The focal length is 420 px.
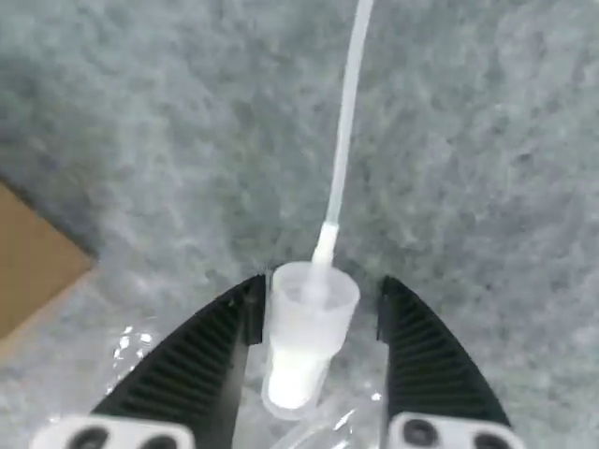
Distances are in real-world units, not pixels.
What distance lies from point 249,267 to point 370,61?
6.8cm

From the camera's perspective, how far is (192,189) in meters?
0.123

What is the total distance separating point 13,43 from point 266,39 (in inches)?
2.75

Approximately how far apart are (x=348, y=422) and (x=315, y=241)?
0.066 m

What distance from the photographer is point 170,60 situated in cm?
11.4

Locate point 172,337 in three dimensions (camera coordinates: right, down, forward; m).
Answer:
(-0.032, 0.027, 0.100)

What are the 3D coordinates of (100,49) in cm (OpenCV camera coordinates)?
(-5.6, -4.7, 11.4)

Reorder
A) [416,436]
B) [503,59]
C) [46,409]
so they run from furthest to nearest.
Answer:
[46,409], [503,59], [416,436]

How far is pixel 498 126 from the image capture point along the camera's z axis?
0.113 meters

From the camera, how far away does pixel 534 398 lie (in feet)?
0.451

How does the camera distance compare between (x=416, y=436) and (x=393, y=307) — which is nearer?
(x=416, y=436)

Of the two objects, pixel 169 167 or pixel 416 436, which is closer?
pixel 416 436

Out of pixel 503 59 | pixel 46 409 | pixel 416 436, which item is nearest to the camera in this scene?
pixel 416 436

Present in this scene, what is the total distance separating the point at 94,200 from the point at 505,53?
12.1 centimetres

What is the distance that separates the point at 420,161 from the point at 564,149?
0.038 m

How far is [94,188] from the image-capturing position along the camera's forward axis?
12.5 cm

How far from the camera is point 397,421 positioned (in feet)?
0.249

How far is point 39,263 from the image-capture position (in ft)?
0.387

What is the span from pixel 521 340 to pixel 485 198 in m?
0.048

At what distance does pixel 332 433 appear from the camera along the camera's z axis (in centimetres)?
14.6

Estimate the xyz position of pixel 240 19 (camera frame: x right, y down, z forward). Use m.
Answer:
(-0.018, -0.053, 0.110)

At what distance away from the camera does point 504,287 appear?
12.6cm

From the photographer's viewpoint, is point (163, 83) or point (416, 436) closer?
point (416, 436)
